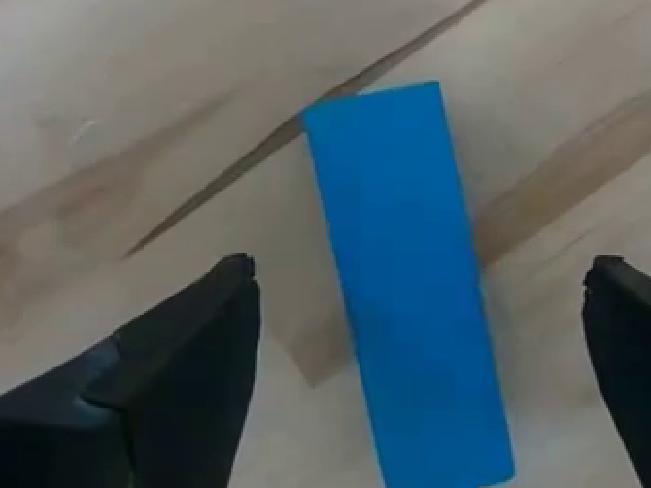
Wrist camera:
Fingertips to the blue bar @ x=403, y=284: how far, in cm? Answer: 0.4 cm
